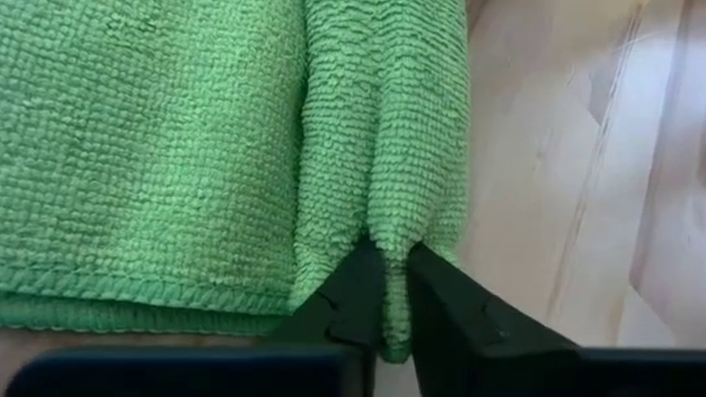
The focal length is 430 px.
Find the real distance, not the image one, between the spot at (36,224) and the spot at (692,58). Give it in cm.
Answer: Close to 25.7 centimetres.
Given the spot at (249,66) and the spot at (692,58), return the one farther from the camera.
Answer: The spot at (692,58), it's more distant.
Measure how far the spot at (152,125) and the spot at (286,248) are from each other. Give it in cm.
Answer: I'd say 4.2 centimetres.
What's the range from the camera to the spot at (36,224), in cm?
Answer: Its depth is about 8.3 centimetres.
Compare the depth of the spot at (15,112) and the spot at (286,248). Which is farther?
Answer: The spot at (286,248) sits farther back.
